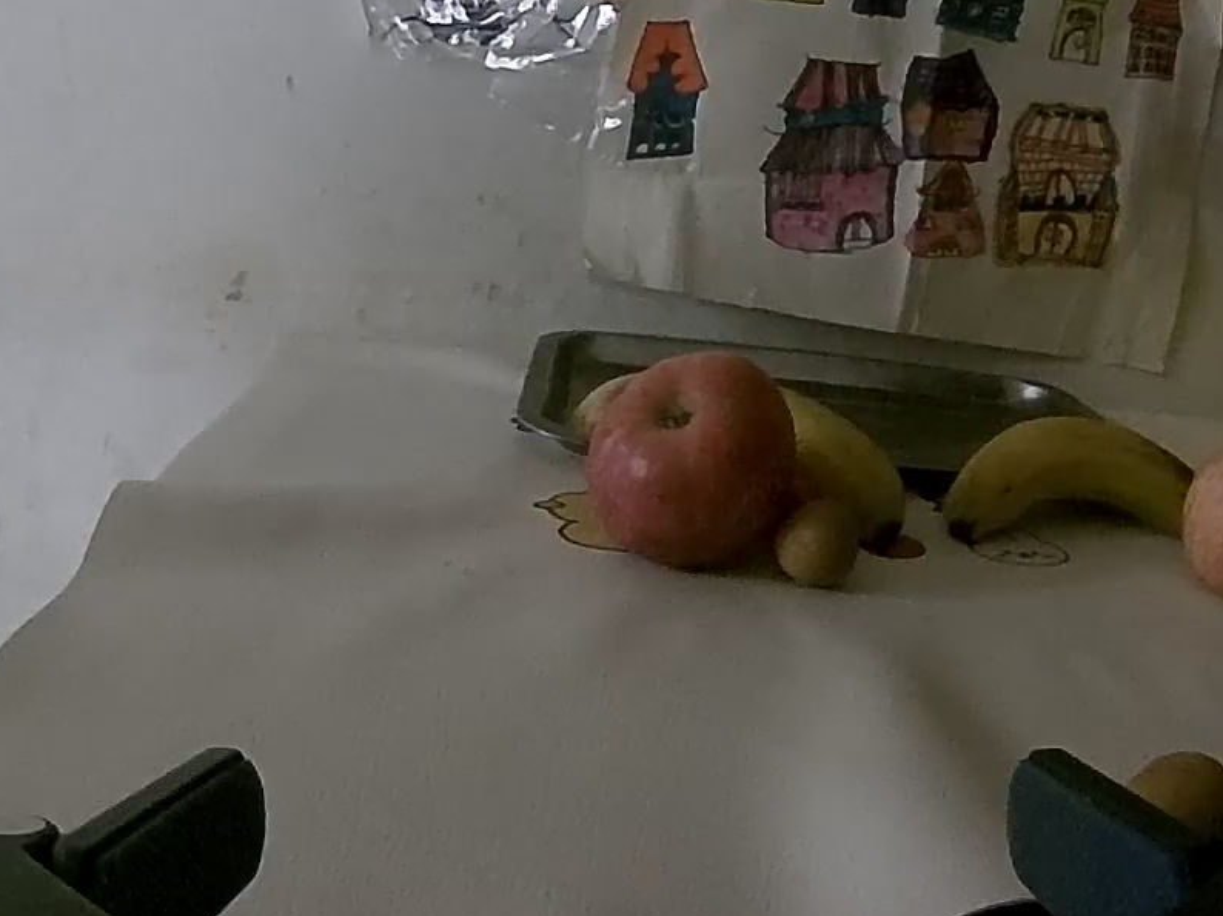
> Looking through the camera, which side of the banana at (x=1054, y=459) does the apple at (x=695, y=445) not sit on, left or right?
right
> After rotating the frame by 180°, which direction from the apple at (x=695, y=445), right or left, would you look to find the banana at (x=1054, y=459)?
left
